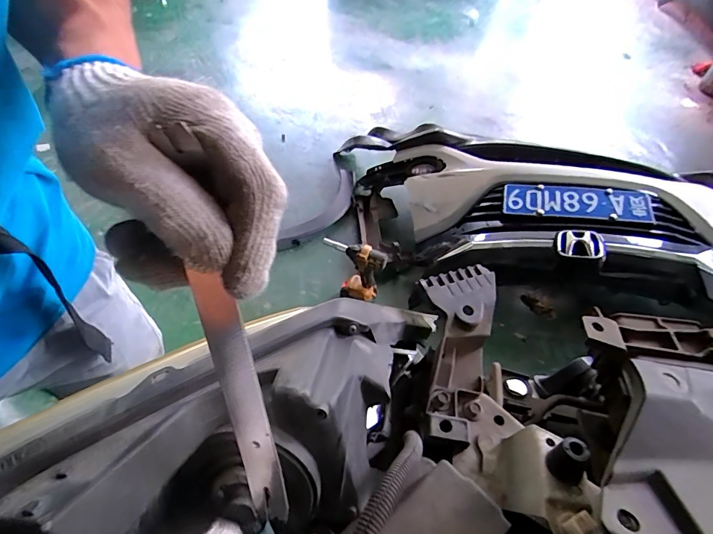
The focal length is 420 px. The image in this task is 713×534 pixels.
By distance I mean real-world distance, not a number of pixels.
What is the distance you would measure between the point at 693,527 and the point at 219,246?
0.30 meters

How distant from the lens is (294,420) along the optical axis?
25.9 centimetres

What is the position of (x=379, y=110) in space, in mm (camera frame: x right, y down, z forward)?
(132, -877, 2361)

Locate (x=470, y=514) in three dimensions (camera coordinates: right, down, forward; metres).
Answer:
(0.079, 0.170, 0.289)

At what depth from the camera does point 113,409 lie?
238 mm

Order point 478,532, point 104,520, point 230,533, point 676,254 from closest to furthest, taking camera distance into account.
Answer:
point 104,520
point 230,533
point 478,532
point 676,254

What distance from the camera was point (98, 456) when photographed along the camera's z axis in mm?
218

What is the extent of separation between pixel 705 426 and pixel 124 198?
0.36m

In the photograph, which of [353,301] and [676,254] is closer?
[353,301]

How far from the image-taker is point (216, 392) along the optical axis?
26.1 centimetres

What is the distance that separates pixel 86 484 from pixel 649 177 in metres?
1.75

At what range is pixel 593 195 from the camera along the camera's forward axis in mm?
1327

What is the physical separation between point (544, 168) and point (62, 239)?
1.48m

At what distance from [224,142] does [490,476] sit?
12.19 inches

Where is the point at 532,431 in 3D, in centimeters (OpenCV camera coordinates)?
(13.3, 12.5, 31.9)

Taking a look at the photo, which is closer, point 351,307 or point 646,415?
point 646,415

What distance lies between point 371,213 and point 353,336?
1.38m

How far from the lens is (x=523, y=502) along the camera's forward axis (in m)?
0.30

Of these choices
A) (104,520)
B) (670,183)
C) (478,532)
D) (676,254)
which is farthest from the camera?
(670,183)

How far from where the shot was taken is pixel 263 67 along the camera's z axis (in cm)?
240.8

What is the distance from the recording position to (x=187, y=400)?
0.25 m

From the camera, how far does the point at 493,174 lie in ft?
4.96

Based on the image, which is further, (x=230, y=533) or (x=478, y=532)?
(x=478, y=532)
